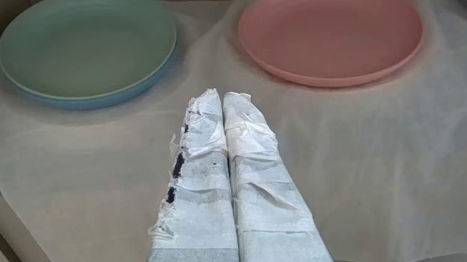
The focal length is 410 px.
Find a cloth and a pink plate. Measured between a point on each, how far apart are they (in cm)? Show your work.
Cloth: at (434, 155), depth: about 41.3 cm
Pink plate: at (329, 31), depth: about 47.6 cm
Difference in the image plane: about 16.7 cm
Depth difference = 47.6 - 41.3 = 6.3 cm
Straight-line distance = sqrt(difference in the image plane^2 + depth difference^2) = sqrt(16.7^2 + 6.3^2) = 17.8 cm
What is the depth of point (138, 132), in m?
0.39
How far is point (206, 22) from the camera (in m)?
0.55
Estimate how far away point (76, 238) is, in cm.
45.6
